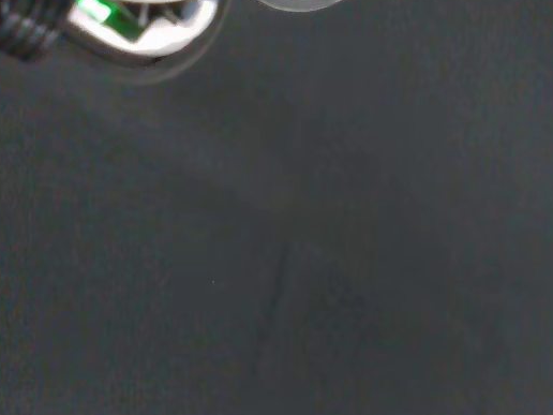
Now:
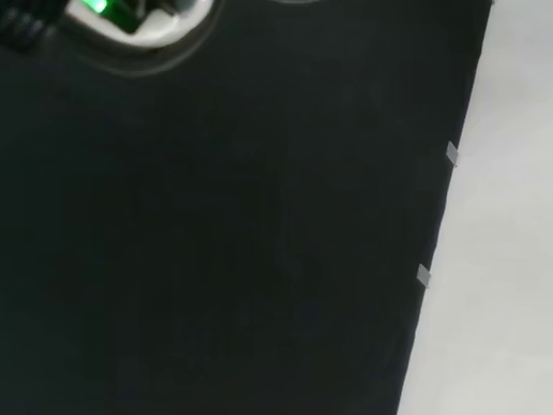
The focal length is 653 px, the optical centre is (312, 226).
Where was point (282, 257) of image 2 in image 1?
[447, 325]
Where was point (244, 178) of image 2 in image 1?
[388, 243]
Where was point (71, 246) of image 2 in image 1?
[215, 325]
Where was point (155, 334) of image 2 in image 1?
[315, 414]
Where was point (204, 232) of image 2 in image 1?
[352, 302]
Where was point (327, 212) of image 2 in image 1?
[492, 272]
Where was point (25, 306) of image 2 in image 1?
[175, 389]
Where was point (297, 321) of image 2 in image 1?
[478, 395]
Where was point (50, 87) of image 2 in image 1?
[178, 175]
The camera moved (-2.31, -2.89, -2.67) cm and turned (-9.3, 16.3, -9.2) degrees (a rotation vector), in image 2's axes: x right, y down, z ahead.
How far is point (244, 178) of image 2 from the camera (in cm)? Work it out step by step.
In image 1: (388, 243)
Lens distortion: small
Without the rotation = (388, 243) rotated by (9.3, -16.3, 9.2) degrees = (206, 133)
Shift in y = 133 - 178 = -45 px
Pixels from centre = 133 - 226 = -93 px
Depth = (focal length × move down - pixels from centre × move ahead) / shift = (653 × (-2.89) - (-93) × (-2.67)) / (-45) = (-1887.17 - 248.31) / (-45) = -2135.48 / (-45) = 47.5 cm
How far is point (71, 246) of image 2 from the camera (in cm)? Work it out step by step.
In image 1: (215, 325)
Lens distortion: small
Without the rotation = (215, 325) rotated by (9.3, -16.3, 9.2) degrees = (6, 188)
Shift in x = 6 - 71 = -65 px
Pixels from centre = 6 - 312 = -306 px
Depth = (focal length × move right - pixels from centre × move ahead) / shift = (653 × (-2.31) - (-306) × (-2.67)) / (-65) = (-1508.43 - 817.02) / (-65) = -2325.45 / (-65) = 35.8 cm
